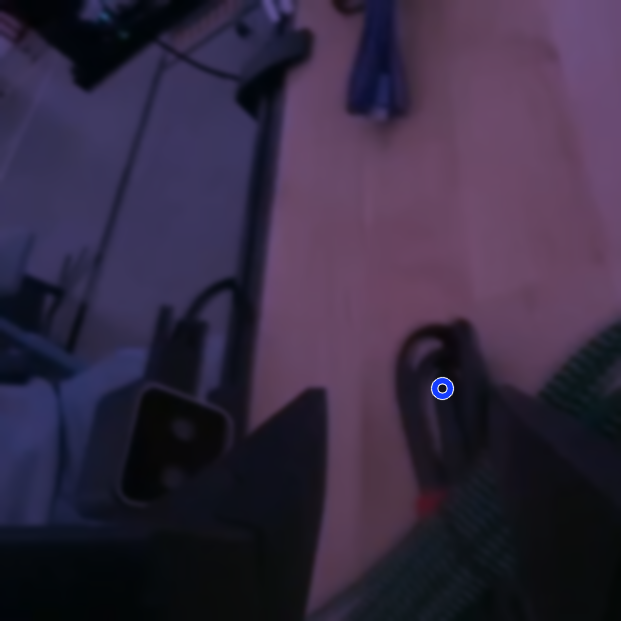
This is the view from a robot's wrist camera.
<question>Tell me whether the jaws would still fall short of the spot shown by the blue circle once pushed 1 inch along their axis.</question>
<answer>Yes</answer>
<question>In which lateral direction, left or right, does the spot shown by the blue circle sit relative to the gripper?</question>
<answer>Right</answer>
